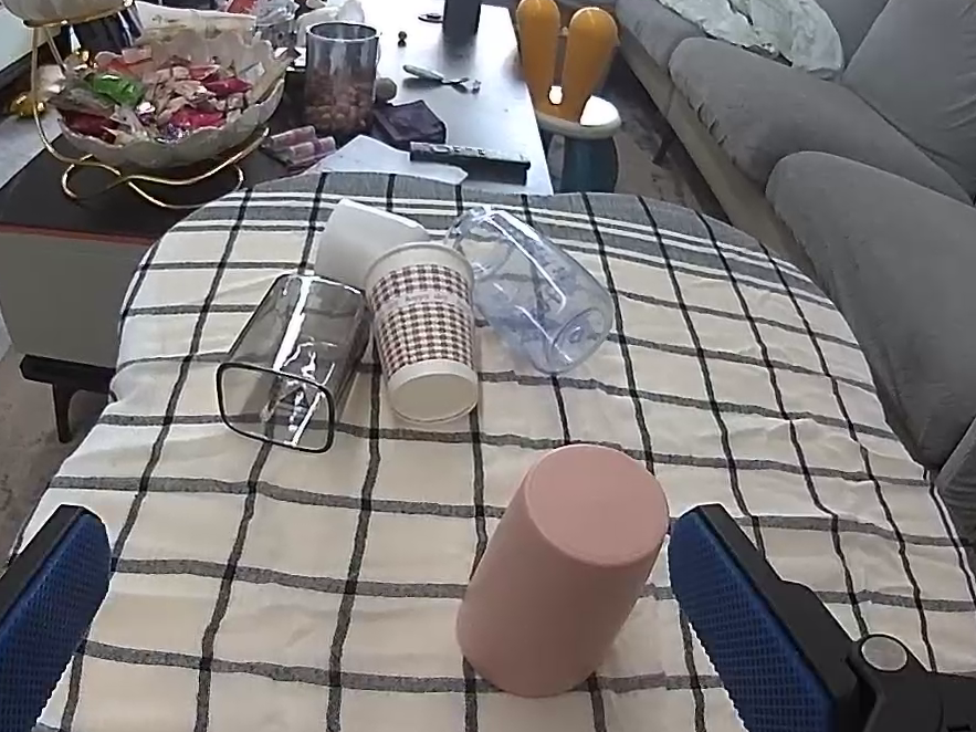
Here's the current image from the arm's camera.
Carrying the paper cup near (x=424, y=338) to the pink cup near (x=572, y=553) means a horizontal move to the right in the frame.
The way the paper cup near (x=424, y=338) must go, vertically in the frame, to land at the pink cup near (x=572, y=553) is down.
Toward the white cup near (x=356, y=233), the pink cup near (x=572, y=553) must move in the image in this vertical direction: up.
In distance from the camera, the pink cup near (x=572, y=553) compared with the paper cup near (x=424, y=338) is closer.
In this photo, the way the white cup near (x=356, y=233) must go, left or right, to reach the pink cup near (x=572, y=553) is right.
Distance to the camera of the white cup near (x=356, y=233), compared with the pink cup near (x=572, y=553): farther.
